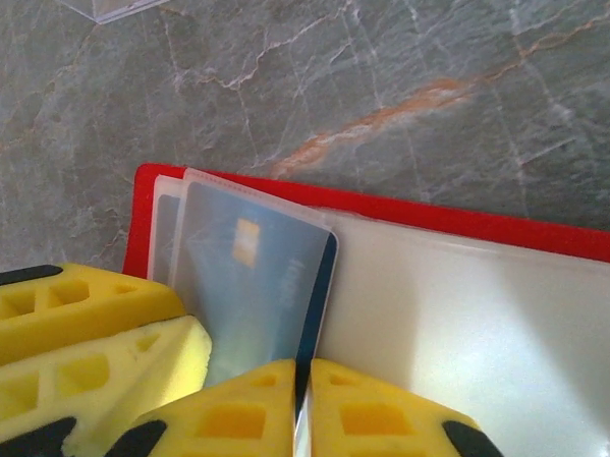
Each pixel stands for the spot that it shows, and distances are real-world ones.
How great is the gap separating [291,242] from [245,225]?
0.02 meters

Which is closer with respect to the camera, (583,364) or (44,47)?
(583,364)

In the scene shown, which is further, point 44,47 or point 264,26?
point 44,47

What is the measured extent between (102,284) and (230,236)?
38 mm

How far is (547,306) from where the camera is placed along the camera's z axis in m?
0.07

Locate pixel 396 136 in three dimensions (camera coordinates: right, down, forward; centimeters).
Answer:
(2.0, -2.0, 8.8)

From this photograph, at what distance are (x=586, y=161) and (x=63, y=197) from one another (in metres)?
0.19

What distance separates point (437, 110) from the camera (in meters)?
0.08

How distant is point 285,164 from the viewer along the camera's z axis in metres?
0.11

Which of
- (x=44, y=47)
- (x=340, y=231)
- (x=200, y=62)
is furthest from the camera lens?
(x=44, y=47)

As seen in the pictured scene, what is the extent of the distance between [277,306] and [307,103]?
0.05 meters

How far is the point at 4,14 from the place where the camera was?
19.6cm

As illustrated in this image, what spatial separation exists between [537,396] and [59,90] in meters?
0.20

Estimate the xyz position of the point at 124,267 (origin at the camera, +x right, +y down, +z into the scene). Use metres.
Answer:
(-0.067, 0.014, 0.148)

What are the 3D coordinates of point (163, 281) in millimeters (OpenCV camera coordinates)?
(-47, 17, 130)

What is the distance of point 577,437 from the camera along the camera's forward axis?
0.217 feet

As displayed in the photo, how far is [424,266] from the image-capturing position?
0.08m

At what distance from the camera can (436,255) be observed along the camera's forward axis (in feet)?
0.25

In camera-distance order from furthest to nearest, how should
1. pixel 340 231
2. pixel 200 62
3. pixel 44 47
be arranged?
pixel 44 47 > pixel 200 62 > pixel 340 231

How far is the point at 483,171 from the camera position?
79 millimetres

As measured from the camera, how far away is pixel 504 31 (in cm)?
7.5

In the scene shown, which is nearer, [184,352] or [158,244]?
[184,352]

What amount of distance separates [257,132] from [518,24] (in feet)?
0.22
